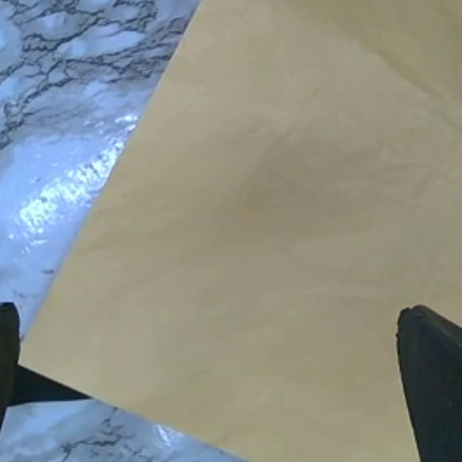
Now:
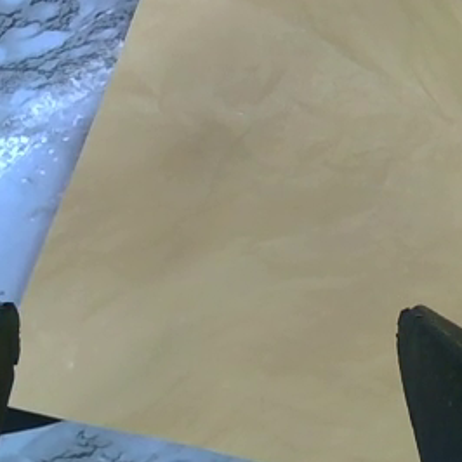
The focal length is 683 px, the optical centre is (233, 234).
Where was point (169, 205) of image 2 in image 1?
[218, 201]
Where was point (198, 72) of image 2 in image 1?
[259, 76]
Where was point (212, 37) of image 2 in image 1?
[276, 46]
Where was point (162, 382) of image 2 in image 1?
[191, 376]
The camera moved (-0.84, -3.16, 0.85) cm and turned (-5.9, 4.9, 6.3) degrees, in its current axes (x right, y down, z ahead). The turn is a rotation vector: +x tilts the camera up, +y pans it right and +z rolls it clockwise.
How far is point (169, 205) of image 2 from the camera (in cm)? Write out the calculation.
Match in image 1: (218, 201)
Lens distortion: small
Without the rotation = (218, 201) rotated by (5.9, -4.9, -6.3) degrees = (151, 135)
Disparity in y = 135 − 205 = -70 px
Pixels from centre = 135 − 234 = -99 px
Depth = (focal length × move down − pixels from centre × move ahead) / disparity = (683 × (-3.16) − (-99) × 0.85) / (-70) = (-2158.28 − (-84.15)) / (-70) = -2074.13 / (-70) = 29.6 cm
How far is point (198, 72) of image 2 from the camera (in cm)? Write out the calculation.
Match in image 1: (259, 76)
Lens distortion: small
Without the rotation = (259, 76) rotated by (5.9, -4.9, -6.3) degrees = (179, 1)
Disparity in y = 1 − 72 = -71 px
Pixels from centre = 1 − 234 = -233 px
Depth = (focal length × move down − pixels from centre × move ahead) / disparity = (683 × (-3.16) − (-233) × 0.85) / (-71) = (-2158.28 − (-198.05)) / (-71) = -1960.23 / (-71) = 27.6 cm
